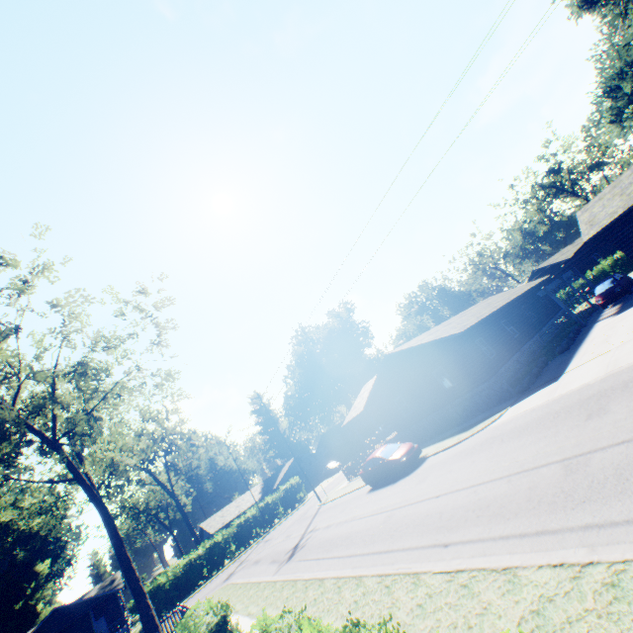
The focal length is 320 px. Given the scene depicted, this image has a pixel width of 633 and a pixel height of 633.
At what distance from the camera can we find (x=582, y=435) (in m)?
8.48

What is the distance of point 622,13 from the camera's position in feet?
105

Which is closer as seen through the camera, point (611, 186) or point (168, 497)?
point (611, 186)

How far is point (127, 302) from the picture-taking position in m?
21.0

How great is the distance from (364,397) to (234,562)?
69.9 ft

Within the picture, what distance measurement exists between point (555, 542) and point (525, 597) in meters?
1.37

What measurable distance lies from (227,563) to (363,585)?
3365cm

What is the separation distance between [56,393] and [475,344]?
28.2 metres

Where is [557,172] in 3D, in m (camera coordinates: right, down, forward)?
(38.97, -23.29, 51.22)

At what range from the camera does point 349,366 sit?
233 feet

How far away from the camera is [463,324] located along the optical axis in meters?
23.1

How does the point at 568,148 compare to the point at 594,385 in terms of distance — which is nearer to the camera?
the point at 594,385

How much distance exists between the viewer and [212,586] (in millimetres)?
27562

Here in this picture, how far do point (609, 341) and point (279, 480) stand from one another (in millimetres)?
49188

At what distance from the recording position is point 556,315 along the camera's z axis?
31.0 metres

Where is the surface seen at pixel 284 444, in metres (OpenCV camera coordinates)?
(-7.39, 29.44, 72.75)

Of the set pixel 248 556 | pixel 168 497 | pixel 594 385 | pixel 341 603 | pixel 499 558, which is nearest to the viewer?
pixel 499 558

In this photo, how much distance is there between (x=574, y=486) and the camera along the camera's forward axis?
265 inches

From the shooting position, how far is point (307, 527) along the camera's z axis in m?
22.9

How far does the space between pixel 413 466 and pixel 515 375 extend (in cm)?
1030

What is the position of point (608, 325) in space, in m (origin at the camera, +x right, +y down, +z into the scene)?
(16.46, 0.53, 17.83)

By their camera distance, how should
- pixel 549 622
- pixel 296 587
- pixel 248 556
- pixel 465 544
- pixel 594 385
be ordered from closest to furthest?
pixel 549 622 → pixel 465 544 → pixel 594 385 → pixel 296 587 → pixel 248 556

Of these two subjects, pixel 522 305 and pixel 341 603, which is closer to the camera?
pixel 341 603
